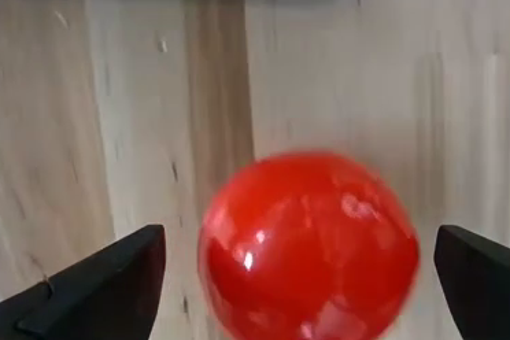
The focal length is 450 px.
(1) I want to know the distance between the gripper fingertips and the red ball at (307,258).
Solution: roughly 1.4 centimeters
